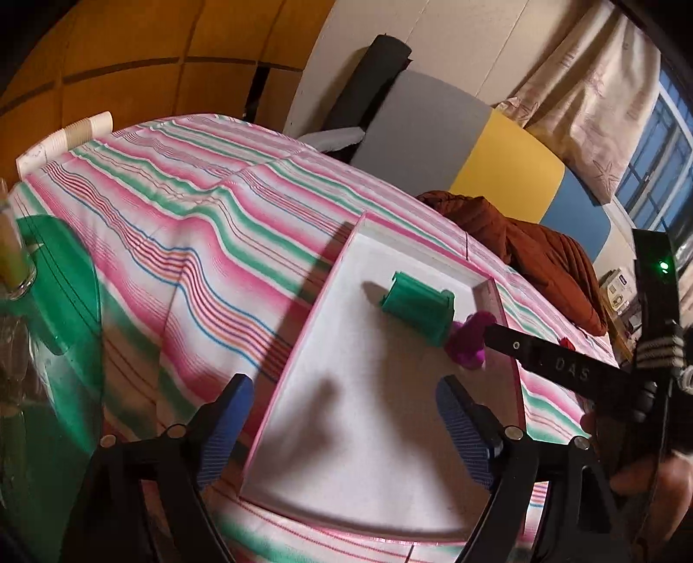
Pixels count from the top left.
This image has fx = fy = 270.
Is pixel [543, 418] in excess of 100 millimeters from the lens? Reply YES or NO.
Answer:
YES
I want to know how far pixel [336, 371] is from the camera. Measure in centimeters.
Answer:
18.1 centimeters
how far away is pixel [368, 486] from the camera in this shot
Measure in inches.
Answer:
5.2 inches
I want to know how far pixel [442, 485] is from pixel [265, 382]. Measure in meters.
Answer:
0.141 meters
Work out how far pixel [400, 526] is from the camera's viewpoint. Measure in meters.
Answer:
0.117 meters
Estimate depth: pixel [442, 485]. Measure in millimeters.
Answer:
143 millimeters
